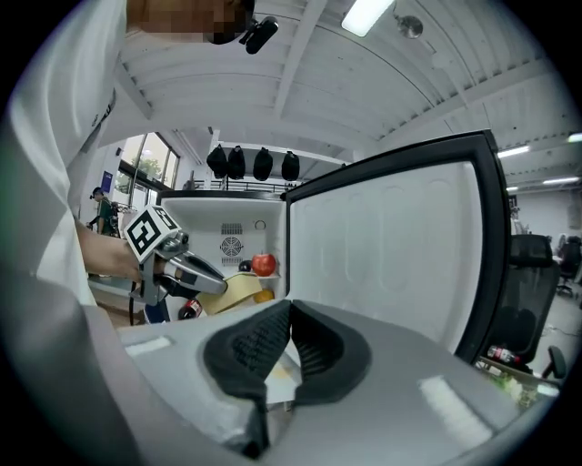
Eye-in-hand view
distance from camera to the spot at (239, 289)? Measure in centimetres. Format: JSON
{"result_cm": 22}

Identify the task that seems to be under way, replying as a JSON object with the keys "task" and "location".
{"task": "using a hand-held gripper to put an item into or take it out of an open fridge", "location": "indoor workspace"}

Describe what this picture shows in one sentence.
A fisheye view past a gripper's dark jaws shows a person in a white top using another gripper device at an open fridge-like compartment that holds a red fruit and other items, in a room with a white ceiling.

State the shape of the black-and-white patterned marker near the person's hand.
Cube-shaped

